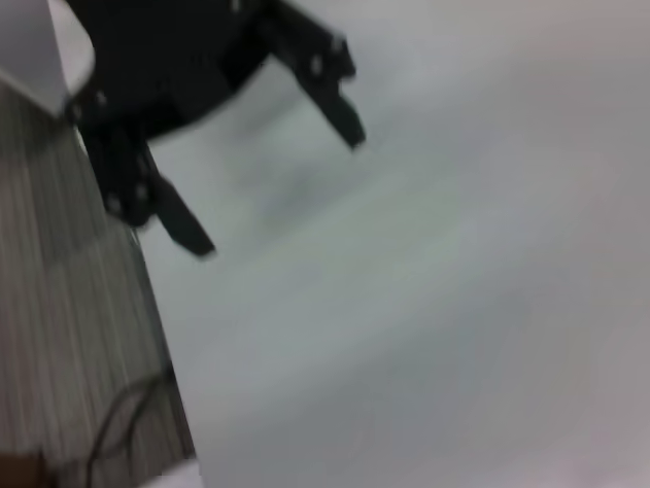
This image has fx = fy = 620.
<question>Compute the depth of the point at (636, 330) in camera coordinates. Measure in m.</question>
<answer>around 0.237 meters</answer>
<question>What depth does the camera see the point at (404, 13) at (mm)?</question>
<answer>around 361 millimeters</answer>
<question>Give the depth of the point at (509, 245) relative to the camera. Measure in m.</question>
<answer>around 0.273 meters</answer>
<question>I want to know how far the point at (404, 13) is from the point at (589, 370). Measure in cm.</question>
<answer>around 22.5 centimeters</answer>
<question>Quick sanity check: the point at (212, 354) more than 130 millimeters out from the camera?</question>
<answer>yes</answer>
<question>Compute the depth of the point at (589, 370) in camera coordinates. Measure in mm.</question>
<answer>around 239 millimeters</answer>
